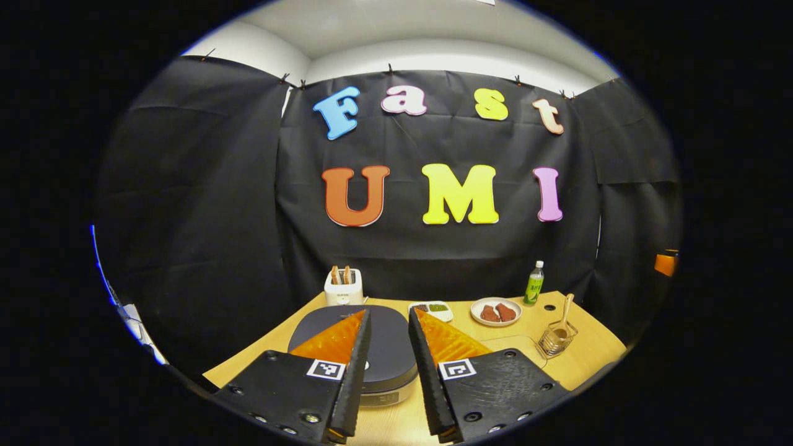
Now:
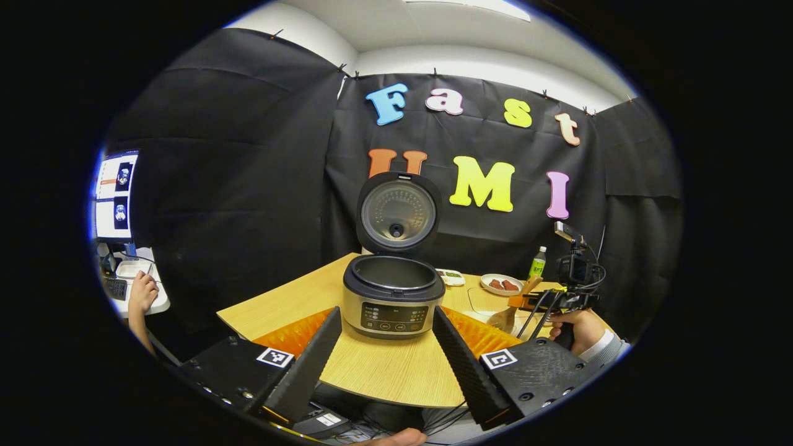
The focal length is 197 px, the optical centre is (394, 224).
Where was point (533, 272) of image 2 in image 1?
[530, 290]
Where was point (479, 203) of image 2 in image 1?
[459, 218]
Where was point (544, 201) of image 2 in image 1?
[534, 204]
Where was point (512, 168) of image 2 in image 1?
[492, 171]
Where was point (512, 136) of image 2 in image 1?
[487, 132]
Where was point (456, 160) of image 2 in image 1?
[425, 170]
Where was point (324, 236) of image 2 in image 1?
[290, 278]
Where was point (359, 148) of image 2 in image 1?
[311, 171]
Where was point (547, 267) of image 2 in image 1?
[545, 282]
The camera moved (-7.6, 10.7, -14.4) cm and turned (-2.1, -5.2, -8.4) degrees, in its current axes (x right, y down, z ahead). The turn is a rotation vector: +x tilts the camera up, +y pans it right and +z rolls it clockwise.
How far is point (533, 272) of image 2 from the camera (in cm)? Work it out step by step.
Same point in image 1: (530, 290)
Lens distortion: too large to triangulate
Depth by eye: about 66.4 cm
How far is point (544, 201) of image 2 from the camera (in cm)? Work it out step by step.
Same point in image 1: (534, 204)
Lens distortion: too large to triangulate
Depth by eye: about 80.2 cm
